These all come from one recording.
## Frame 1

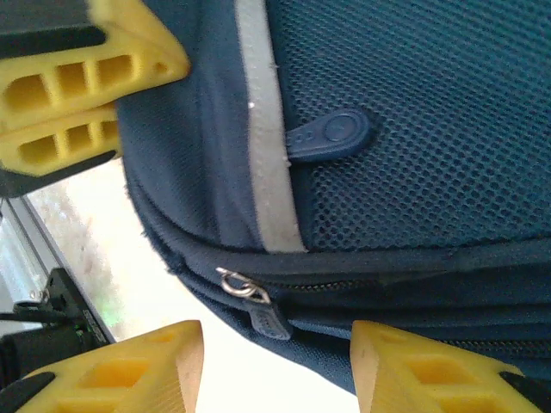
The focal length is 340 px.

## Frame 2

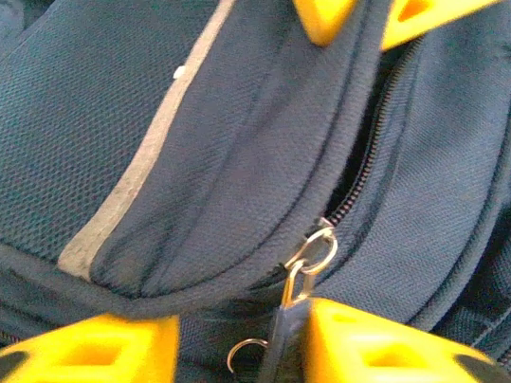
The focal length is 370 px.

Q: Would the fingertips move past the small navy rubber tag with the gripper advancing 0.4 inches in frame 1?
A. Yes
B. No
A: B
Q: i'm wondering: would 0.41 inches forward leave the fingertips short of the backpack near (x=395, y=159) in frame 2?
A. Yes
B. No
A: A
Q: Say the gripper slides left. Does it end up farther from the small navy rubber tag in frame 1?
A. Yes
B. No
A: A
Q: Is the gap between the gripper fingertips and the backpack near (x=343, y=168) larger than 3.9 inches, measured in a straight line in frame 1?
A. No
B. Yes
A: A
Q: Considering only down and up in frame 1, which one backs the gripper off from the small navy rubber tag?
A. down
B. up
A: A
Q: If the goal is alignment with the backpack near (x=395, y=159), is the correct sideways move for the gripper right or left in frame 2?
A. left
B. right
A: B
